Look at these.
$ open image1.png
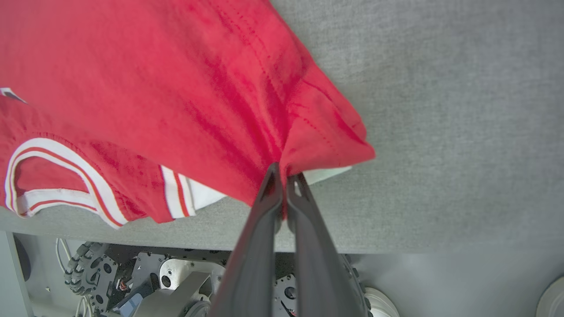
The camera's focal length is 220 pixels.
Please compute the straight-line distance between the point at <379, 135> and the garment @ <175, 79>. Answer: 12.6 centimetres
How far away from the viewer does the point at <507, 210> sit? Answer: 11.9 centimetres
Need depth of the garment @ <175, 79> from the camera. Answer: 13.2 centimetres
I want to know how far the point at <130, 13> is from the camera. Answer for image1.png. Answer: 12.8 centimetres
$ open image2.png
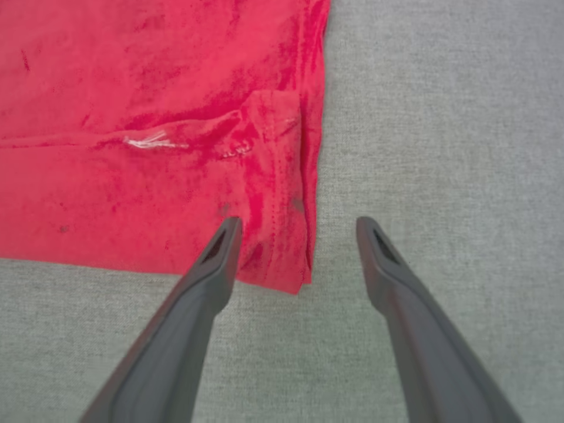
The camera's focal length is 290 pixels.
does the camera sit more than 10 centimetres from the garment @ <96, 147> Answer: yes
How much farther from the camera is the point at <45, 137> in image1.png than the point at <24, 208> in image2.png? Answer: 3.1 centimetres
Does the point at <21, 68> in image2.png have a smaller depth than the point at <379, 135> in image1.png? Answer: no
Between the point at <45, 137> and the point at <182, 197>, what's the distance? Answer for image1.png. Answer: 13.9 centimetres
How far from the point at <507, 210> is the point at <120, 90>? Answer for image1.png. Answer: 25.1 centimetres
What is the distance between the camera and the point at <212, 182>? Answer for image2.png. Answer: 14.2 centimetres
